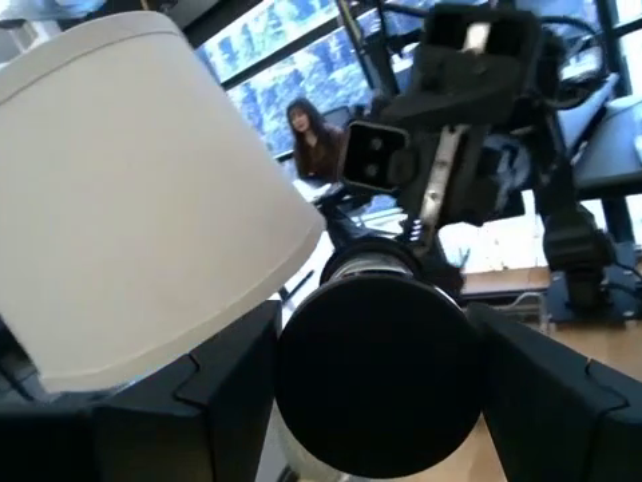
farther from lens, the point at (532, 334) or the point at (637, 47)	the point at (637, 47)
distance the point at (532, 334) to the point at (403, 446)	3.6 centimetres
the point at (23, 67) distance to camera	25.6 centimetres
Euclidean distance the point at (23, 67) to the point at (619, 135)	119.7 centimetres
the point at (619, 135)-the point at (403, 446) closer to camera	the point at (403, 446)
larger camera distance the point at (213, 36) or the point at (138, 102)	the point at (213, 36)
